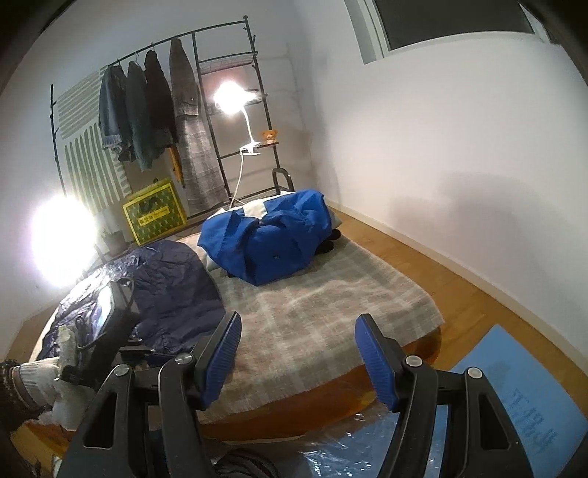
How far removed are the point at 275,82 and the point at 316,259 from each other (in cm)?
155.9

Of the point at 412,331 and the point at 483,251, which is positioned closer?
the point at 412,331

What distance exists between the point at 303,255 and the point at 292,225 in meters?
0.068

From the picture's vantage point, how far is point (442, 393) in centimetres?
5.8

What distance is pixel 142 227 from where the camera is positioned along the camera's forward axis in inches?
42.06

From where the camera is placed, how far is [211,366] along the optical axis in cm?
7.2

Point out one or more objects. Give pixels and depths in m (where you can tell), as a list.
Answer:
- jacket (165, 287): 0.433 m
- bed (306, 312): 0.329 m
- yellow box (154, 213): 1.075 m
- clothes rack (197, 60)

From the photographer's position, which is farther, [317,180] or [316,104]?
[317,180]

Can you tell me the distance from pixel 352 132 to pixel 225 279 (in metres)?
1.063

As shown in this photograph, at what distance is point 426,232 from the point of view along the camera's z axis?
85.0 centimetres

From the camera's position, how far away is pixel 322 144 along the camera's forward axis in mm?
1439

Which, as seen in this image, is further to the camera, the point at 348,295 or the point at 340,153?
the point at 340,153

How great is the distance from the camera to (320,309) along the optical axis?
331 mm

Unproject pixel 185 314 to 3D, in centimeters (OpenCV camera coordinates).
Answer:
(-19.5, 10.9, 35.8)

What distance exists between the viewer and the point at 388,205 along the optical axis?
1051 millimetres

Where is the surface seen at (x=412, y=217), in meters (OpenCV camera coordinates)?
(0.527, -0.155, 0.907)

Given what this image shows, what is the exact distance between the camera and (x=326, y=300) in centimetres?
34.6

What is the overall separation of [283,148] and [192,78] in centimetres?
91.0
